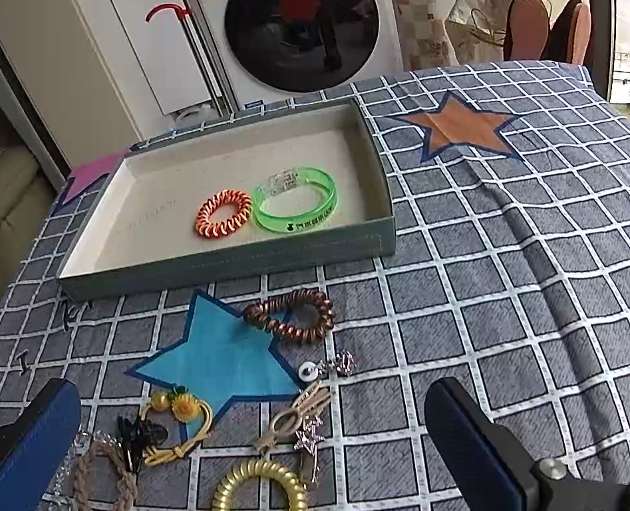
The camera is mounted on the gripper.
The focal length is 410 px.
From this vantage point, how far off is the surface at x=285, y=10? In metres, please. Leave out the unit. 1.115
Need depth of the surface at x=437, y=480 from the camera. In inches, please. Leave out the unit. 7.3
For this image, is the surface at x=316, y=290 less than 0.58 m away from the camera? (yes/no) Yes
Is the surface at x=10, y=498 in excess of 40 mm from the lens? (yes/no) Yes
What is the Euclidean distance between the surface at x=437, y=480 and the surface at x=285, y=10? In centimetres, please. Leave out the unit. 128.8
